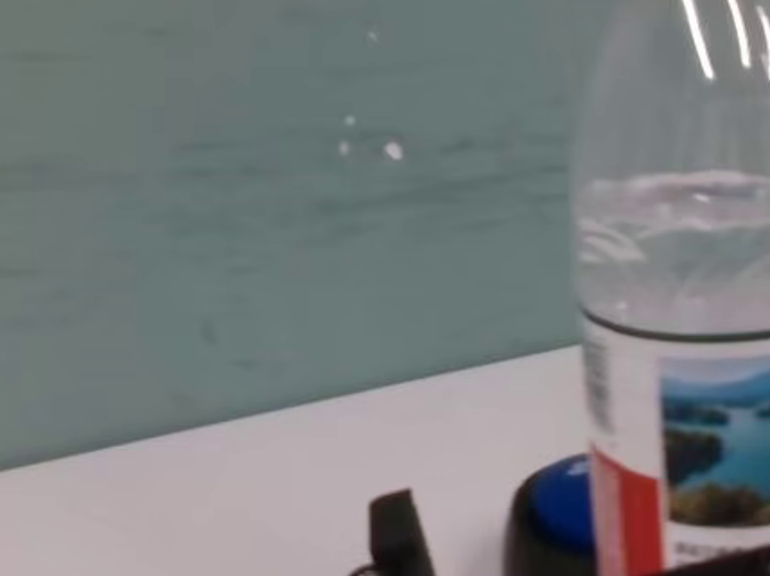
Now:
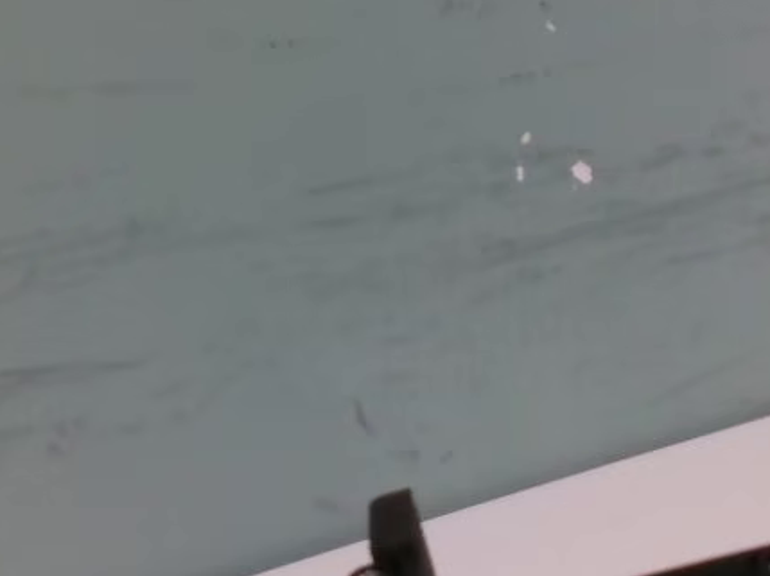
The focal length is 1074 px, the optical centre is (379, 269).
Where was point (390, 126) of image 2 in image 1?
[242, 102]
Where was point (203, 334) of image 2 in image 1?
[82, 253]
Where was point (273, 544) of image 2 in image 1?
[130, 425]
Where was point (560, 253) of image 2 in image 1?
[375, 214]
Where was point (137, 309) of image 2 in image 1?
[30, 229]
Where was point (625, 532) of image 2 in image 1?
[401, 427]
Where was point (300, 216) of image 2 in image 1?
[166, 167]
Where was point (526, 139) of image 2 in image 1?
[351, 121]
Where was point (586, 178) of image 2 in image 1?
[396, 155]
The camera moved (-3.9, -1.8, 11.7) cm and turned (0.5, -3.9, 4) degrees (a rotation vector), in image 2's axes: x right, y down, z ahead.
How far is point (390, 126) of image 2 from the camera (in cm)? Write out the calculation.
Match in image 1: (242, 102)
Lens distortion: small
Without the rotation = (242, 102) rotated by (-0.5, 3.9, -4) degrees = (305, 120)
Shift in x = 305 - 390 = -85 px
Pixels from centre = 305 - 379 = -74 px
Depth = (focal length * move right - pixels from centre * move ahead) / shift = (1074 * (-3.9) - (-74) * 11.7) / (-85) = (-4188.6 - (-865.8)) / (-85) = -3322.8 / (-85) = 39.1 cm
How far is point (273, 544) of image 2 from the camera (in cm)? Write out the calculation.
Match in image 1: (130, 425)
Lens distortion: small
Without the rotation = (130, 425) rotated by (-0.5, 3.9, -4) degrees = (217, 447)
Shift in y = 447 - 544 = -97 px
Pixels from centre = 447 - 269 = 178 px
Depth = (focal length * move down - pixels from centre * move ahead) / shift = (1074 * (-1.8) - 178 * 11.7) / (-97) = (-1933.2 - 2082.6) / (-97) = -4015.8 / (-97) = 41.4 cm
